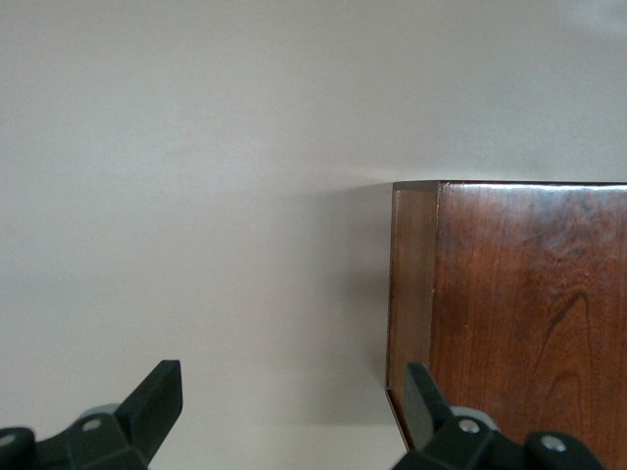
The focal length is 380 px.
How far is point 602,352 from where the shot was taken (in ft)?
1.333

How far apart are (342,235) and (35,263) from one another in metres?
0.489

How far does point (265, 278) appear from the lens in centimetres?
60.8

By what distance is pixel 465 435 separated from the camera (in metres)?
0.105

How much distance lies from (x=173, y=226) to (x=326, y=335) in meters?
0.300

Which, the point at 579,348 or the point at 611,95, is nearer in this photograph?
the point at 579,348

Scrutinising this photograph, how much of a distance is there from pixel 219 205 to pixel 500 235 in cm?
39.8

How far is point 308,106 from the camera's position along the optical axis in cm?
57.4

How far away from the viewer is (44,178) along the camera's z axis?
58.2 centimetres

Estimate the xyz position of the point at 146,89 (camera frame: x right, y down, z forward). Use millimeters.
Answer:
(-256, -225, 567)

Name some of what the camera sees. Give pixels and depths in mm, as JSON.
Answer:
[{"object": "box", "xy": [519, 313], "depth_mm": 398}]

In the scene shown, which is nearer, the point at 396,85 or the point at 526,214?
the point at 526,214

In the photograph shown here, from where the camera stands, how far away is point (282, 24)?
21.97 inches

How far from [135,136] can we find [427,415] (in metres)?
0.593

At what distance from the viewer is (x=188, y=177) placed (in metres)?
0.585

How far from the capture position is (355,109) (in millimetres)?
575

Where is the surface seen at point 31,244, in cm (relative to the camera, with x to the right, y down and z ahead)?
(-45.0, 0.8, 59.4)
